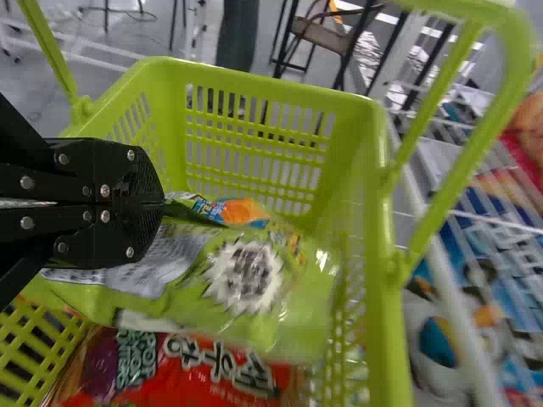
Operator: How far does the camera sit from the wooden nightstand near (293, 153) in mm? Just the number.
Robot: Not in the image.
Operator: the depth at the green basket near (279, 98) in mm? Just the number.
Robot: 301
